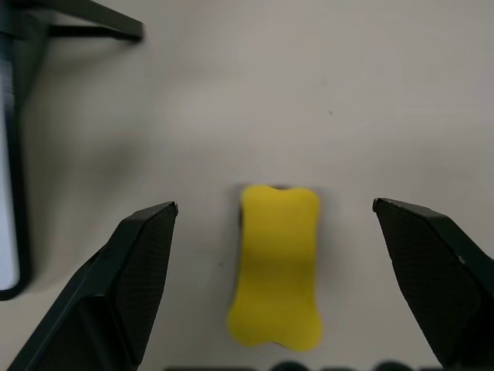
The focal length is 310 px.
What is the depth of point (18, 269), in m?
0.126
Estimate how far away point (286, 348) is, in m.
0.130
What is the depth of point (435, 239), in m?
0.072
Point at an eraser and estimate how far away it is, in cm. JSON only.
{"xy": [279, 263], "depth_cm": 13.8}
